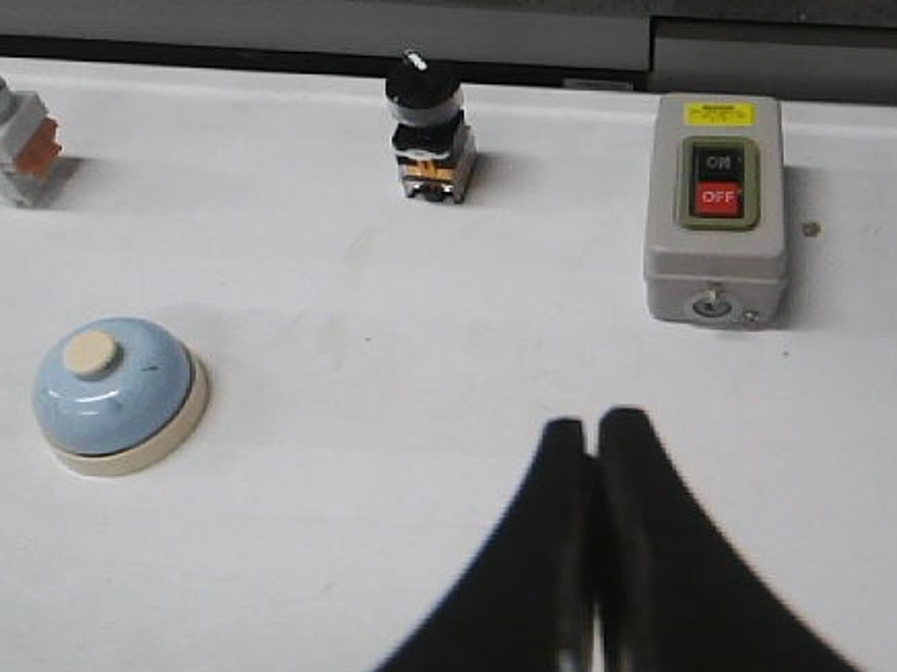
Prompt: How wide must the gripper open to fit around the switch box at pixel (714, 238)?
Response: Approximately 0.057 metres

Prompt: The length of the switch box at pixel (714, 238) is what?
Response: Approximately 0.107 metres

